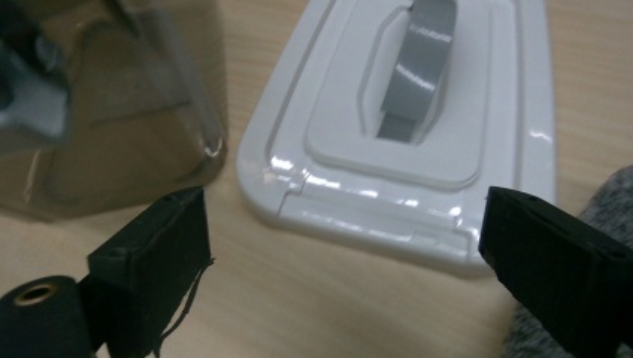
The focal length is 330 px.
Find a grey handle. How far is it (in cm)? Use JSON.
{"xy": [423, 60], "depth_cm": 17.7}
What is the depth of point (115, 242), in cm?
6.4
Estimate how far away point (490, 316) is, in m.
0.144
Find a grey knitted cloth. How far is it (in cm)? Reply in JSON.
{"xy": [597, 202], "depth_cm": 13.4}
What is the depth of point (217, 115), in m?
0.215
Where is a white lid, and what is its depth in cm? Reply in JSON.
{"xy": [403, 142], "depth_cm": 18.4}
